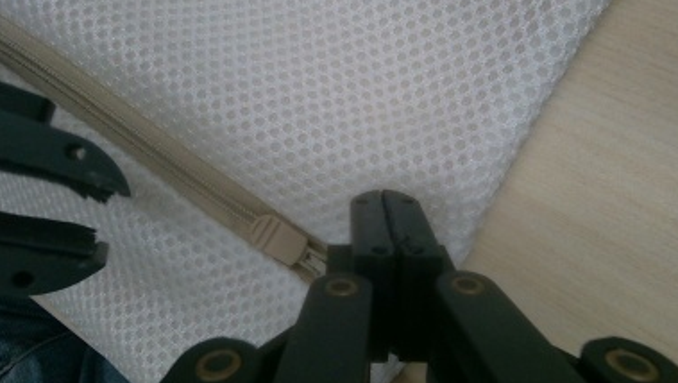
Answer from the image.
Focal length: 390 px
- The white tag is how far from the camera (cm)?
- There isn't a white tag in this view.
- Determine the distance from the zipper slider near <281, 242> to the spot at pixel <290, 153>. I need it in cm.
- Approx. 2.7 cm.
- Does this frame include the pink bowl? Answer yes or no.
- No.
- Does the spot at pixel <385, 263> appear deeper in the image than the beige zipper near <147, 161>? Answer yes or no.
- No.
